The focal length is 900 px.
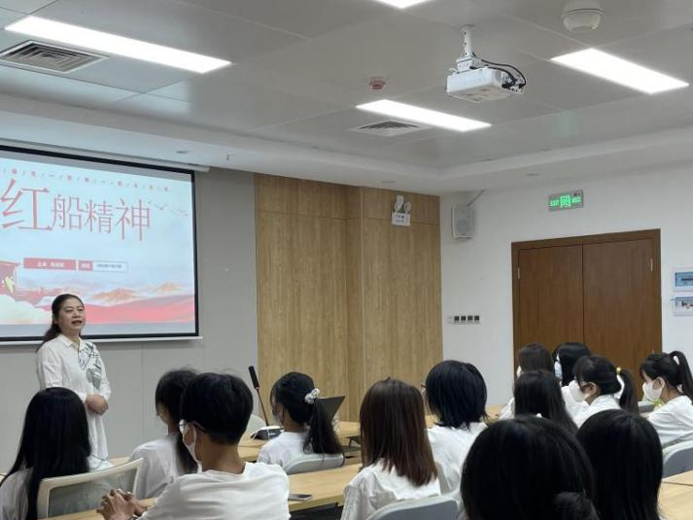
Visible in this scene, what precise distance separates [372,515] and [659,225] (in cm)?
650

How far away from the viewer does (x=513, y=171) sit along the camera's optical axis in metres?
8.62

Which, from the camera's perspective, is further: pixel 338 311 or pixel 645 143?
pixel 338 311

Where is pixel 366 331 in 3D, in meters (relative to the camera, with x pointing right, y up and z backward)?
(0.21, -0.75, -9.33)

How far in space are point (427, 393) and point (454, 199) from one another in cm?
652

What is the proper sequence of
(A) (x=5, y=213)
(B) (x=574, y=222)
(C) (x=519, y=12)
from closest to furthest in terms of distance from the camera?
(C) (x=519, y=12)
(A) (x=5, y=213)
(B) (x=574, y=222)

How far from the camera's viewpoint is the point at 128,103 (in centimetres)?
648

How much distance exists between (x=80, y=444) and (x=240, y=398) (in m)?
0.92

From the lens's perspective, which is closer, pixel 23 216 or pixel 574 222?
pixel 23 216

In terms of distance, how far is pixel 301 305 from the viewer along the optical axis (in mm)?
9014

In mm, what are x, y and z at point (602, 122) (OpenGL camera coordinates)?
(2006, 1066, -7152)

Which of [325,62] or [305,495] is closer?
[305,495]

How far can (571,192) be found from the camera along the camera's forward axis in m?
9.18

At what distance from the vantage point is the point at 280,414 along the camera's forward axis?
14.5 feet

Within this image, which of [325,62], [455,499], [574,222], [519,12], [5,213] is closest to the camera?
[455,499]

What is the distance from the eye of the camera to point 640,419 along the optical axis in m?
1.76

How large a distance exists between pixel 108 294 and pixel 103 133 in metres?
1.39

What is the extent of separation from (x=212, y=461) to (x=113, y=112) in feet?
15.5

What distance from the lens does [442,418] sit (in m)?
3.65

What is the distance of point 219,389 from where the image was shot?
2.43 meters

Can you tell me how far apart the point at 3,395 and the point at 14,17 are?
3259 mm

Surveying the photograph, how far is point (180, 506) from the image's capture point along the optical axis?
2.35 meters

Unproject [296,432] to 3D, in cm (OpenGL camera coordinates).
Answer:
(-24, -83, -429)
